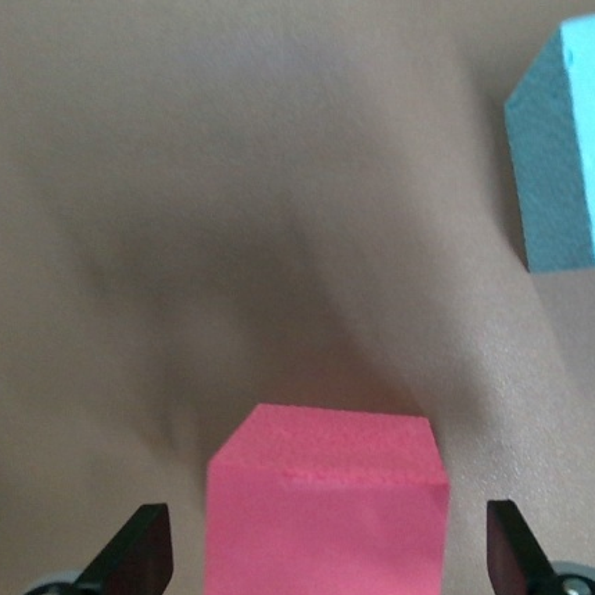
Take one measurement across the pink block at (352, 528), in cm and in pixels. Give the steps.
Physical size ~ 5.7 cm
Edges: (207, 522), (444, 532)
Apparent size = sqrt((444 - 207)**2 + (532 - 522)**2) = 237 px
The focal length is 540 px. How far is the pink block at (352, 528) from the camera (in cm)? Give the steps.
Distance from the camera = focal length * physical size / apparent size = 540 * 5.7 / 237 = 13.0 cm
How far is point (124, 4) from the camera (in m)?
0.181
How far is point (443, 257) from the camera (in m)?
0.184
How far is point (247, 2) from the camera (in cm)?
18.0
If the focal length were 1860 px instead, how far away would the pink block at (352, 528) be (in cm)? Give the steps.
Distance from the camera = focal length * physical size / apparent size = 1860 * 5.7 / 237 = 44.7 cm
